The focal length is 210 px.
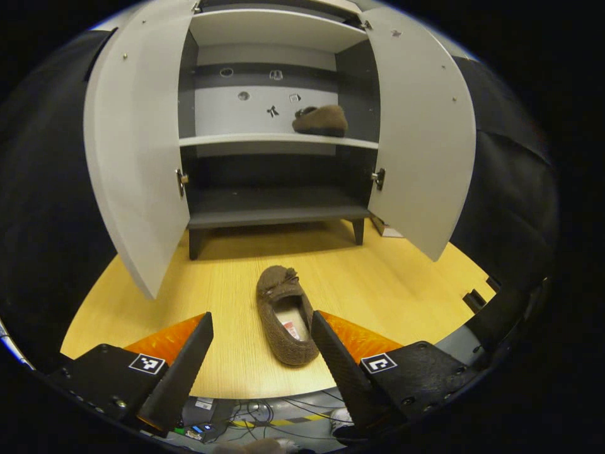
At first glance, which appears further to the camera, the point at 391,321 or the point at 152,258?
the point at 391,321

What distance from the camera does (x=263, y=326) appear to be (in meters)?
0.31

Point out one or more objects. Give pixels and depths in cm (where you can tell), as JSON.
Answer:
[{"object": "brown fuzzy shoe", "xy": [285, 314]}, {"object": "wooden table", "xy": [219, 296], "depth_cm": 35.4}, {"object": "white shoe cabinet", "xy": [276, 31]}]

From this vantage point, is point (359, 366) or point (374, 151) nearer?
point (359, 366)

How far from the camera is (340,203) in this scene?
20.38 inches

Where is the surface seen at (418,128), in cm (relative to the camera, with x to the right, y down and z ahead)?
(21.8, -19.6, 27.9)

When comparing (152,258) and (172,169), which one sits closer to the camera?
(152,258)

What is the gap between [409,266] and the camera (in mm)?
509

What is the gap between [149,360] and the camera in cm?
5.2

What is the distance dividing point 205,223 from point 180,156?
0.16 metres

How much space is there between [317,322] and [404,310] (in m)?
0.34

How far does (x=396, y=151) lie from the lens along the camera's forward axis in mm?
352

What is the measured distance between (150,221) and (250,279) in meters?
0.26

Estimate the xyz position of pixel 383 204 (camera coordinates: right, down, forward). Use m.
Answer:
(0.185, -0.057, 0.429)

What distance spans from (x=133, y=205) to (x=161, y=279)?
0.433 ft

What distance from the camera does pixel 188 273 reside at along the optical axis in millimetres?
392

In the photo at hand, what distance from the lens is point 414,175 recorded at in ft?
1.06

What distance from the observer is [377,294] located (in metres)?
0.41
